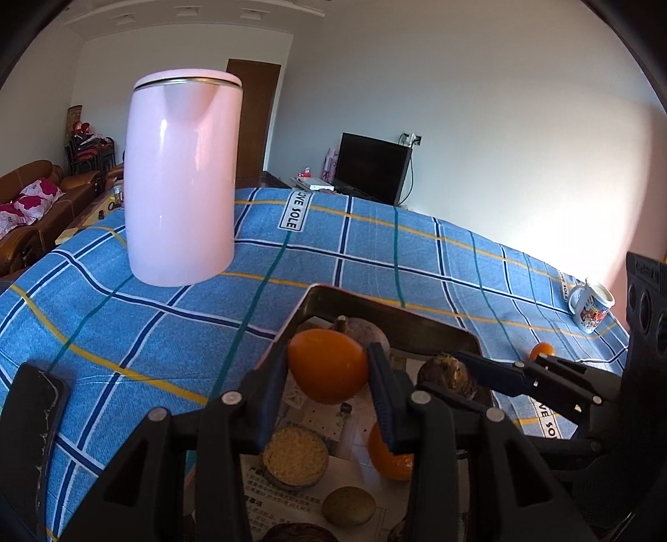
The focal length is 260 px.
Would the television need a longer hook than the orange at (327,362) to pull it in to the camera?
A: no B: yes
B
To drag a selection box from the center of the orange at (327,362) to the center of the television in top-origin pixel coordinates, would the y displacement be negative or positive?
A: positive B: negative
B
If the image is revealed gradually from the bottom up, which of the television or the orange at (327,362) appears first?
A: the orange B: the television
A
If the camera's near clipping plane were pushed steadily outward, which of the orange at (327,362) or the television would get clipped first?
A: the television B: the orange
B
